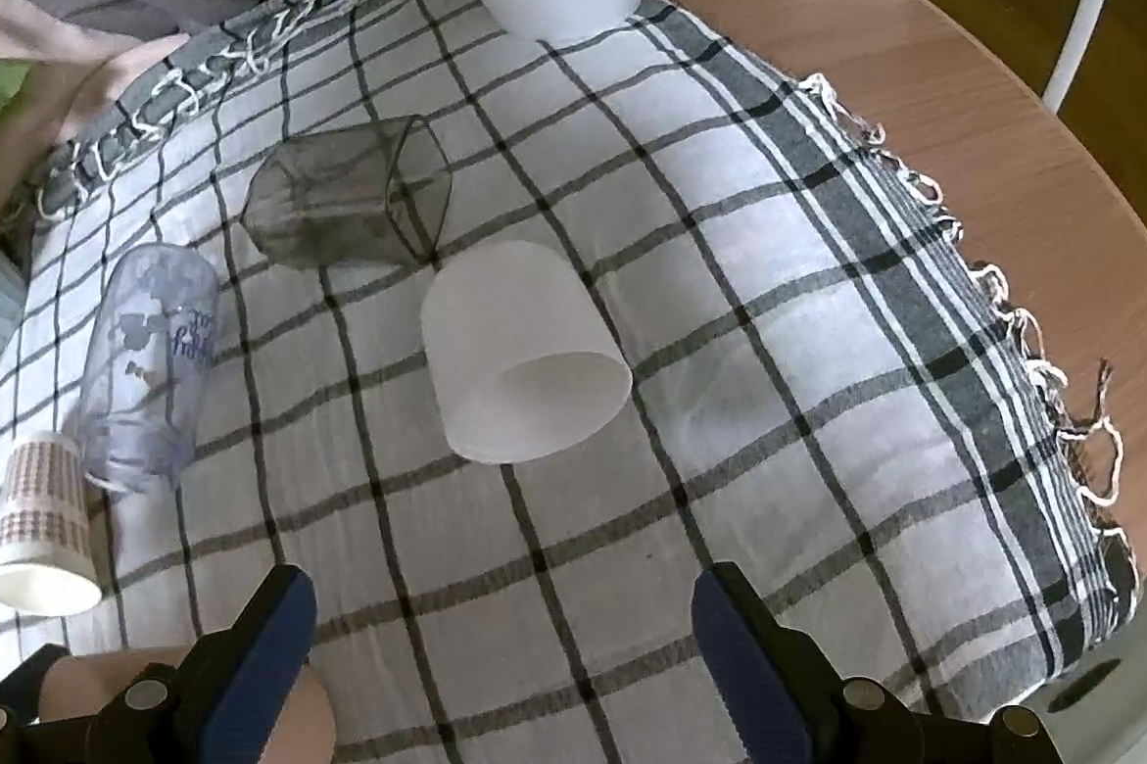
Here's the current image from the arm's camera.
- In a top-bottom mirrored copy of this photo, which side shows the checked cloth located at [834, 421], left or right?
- right
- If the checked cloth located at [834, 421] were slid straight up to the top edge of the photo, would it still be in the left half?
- no
